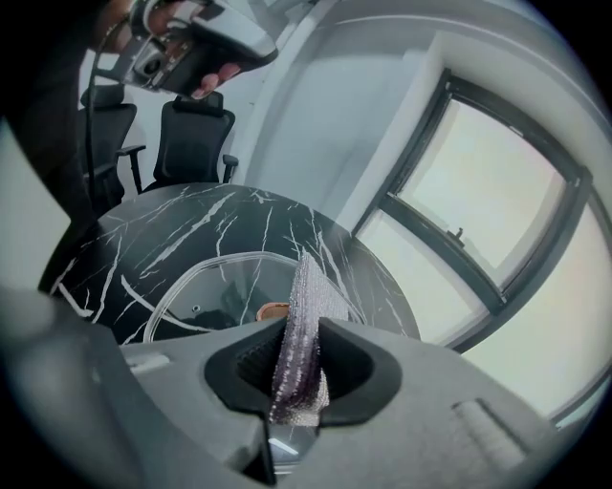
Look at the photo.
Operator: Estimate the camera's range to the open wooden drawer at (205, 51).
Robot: I'd need a view that shows the open wooden drawer, and this one doesn't.
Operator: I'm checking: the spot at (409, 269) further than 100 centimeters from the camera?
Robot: no
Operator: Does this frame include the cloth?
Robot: yes
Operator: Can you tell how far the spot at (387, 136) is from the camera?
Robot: approx. 42.4 centimeters
